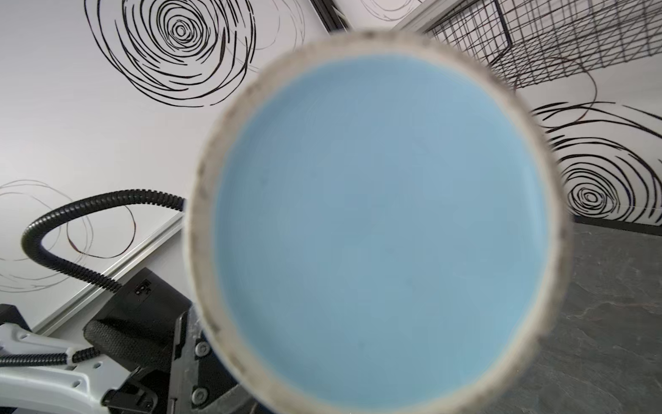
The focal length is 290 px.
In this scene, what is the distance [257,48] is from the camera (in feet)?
2.299

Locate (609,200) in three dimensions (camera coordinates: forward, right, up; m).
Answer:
(0.450, 0.472, 0.011)

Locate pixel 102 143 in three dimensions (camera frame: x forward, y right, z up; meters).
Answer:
(0.616, -0.466, 0.122)

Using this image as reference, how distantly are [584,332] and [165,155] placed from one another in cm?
80.2

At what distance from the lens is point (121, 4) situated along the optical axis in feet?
2.000

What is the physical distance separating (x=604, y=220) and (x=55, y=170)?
1.023 m

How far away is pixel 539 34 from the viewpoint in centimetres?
39.0

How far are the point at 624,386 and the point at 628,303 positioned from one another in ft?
0.349

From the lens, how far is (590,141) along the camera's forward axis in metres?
0.432

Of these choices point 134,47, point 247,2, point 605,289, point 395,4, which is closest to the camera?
point 605,289

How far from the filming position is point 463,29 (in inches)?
17.83

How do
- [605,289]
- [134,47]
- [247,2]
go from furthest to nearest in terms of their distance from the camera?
[247,2] → [134,47] → [605,289]

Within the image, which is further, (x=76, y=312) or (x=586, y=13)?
(x=76, y=312)

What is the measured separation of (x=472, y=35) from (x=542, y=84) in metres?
0.136

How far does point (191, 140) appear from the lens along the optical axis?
670 mm

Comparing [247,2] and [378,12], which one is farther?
[247,2]

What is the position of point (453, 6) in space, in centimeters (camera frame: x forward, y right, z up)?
(44.5, 19.5, 29.5)

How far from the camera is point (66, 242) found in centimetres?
61.0

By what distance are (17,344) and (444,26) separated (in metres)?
0.675

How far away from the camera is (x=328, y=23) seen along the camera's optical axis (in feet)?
2.392

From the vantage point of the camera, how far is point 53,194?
0.595 m

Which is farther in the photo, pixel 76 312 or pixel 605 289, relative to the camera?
pixel 76 312

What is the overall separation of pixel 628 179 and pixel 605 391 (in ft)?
1.002
